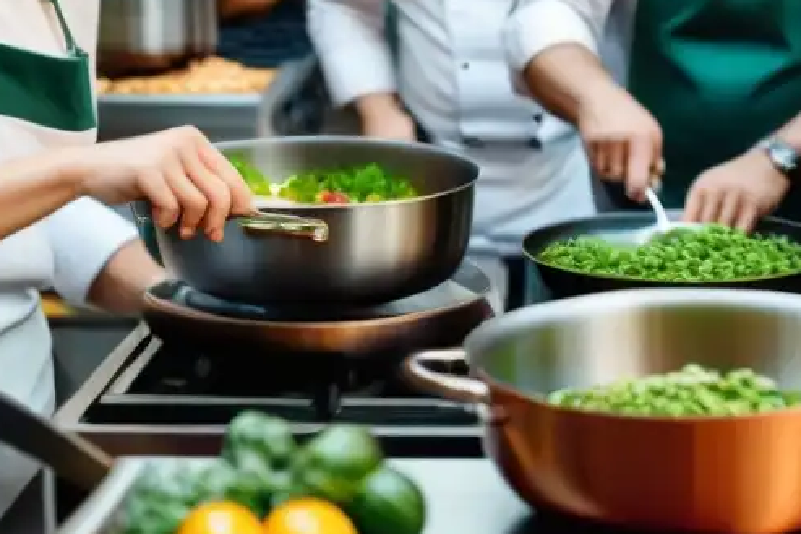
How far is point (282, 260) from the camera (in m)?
1.557
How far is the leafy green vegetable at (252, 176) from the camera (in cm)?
177.4
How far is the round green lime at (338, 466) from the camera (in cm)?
110.3
